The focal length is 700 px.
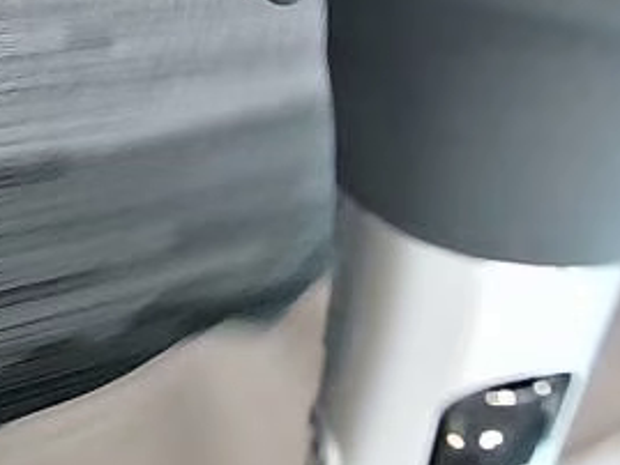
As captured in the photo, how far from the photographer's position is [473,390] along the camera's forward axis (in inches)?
2.93

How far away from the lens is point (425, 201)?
66 mm

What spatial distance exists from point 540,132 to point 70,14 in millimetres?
679

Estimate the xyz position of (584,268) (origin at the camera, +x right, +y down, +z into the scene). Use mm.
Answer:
(25, 3, 68)

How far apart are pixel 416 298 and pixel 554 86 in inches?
0.95

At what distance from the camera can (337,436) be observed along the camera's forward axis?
0.084m

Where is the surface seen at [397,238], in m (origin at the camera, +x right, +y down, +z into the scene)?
(0.008, 0.000, 0.069)

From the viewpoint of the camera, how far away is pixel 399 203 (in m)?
0.067

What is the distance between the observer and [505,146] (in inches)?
2.39

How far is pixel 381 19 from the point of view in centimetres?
5.9

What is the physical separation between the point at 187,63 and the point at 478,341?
72.1cm

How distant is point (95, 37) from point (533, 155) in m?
0.688

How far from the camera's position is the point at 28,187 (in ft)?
2.371

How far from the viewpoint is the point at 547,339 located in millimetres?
71

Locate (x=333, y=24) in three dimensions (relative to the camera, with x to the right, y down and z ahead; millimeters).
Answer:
(2, -20, 66)

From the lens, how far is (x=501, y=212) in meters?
0.064
